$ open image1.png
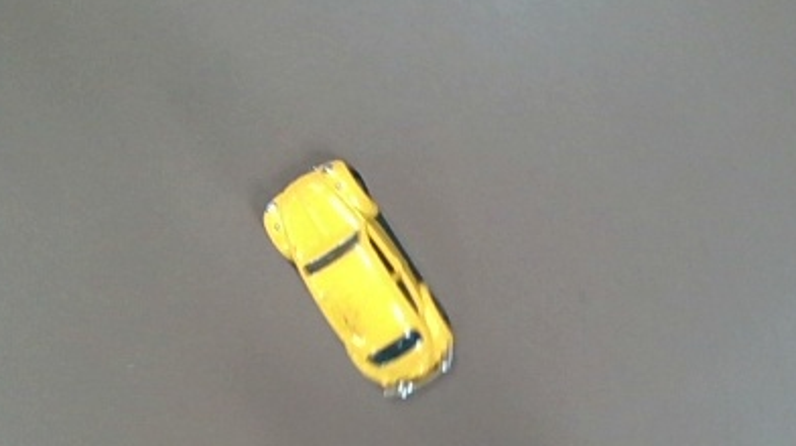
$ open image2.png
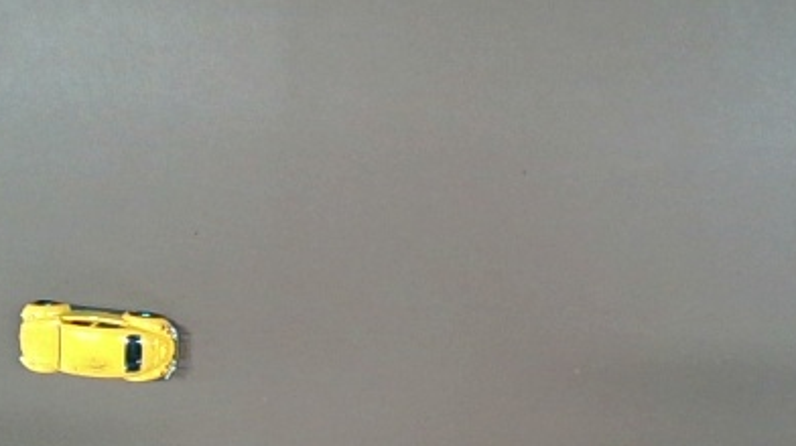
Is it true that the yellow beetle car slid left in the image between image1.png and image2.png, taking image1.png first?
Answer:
Yes
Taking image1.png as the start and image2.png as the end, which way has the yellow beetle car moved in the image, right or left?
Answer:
Left
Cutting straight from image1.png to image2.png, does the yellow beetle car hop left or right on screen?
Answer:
Left
